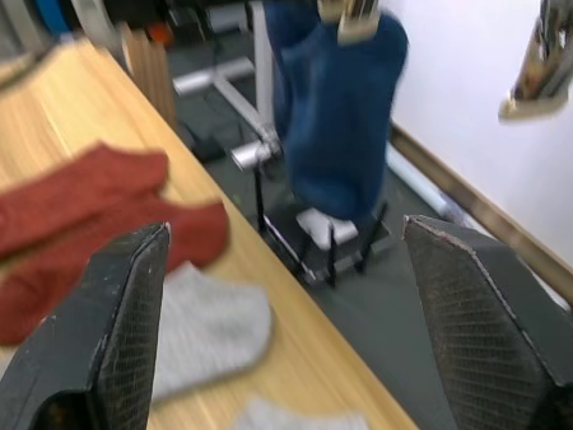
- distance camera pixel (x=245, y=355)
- about 0.333 meters
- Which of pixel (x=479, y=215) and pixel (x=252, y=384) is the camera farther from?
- pixel (x=479, y=215)
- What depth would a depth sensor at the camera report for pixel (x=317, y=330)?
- about 0.350 meters
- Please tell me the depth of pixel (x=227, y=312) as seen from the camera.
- about 0.353 meters
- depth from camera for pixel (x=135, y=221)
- about 0.410 meters
